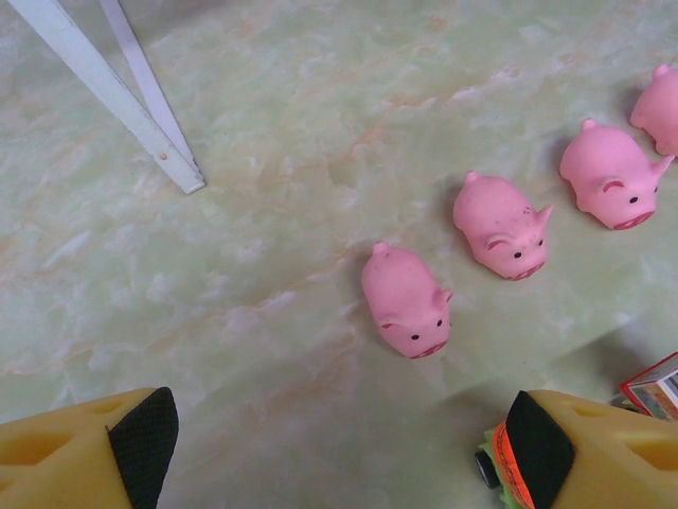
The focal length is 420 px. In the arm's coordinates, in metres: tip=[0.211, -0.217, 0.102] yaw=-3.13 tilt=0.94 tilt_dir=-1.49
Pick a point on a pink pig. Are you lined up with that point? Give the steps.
Pink pig: pixel (406, 299)
Spot straight below the gripper: (366, 411)
Gap right in the picture: about 0.018 m
Gap up in the picture: about 0.041 m
Picture right, in the arm's axes = (cos(yaw), sin(yaw)) = (cos(-3.13), sin(-3.13)) = (-1.000, -0.012)
Picture up, in the arm's axes = (-sin(yaw), cos(yaw)) = (0.012, -1.000)
Move = gap right * picture right + gap up * picture up = 0.018 * (-1.000, -0.012) + 0.041 * (0.012, -1.000) = (-0.018, -0.041) m
New position = tip + move = (0.211, -0.217) + (-0.018, -0.041) = (0.193, -0.258) m
Length of the move = sqrt((-0.018)^2 + (-0.041)^2) = 0.045 m
Lined up (within 0.02 m)? 0.045 >= 0.02, so no
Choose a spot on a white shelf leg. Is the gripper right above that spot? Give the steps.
White shelf leg: pixel (48, 18)
Spot straight below the gripper: (366, 411)
Gap right in the picture: about -0.093 m
Gap up in the picture: about 0.110 m
Picture right, in the arm's axes = (cos(yaw), sin(yaw)) = (cos(-3.13), sin(-3.13)) = (-1.000, -0.012)
Picture up, in the arm's axes = (-sin(yaw), cos(yaw)) = (0.012, -1.000)
Move = gap right * picture right + gap up * picture up = -0.093 * (-1.000, -0.012) + 0.110 * (0.012, -1.000) = (0.094, -0.109) m
New position = tip + move = (0.211, -0.217) + (0.094, -0.109) = (0.305, -0.326) m
Length of the move = sqrt(0.094^2 + (-0.109)^2) = 0.144 m
Lined up (within 0.02 m)? 0.144 >= 0.02, so no
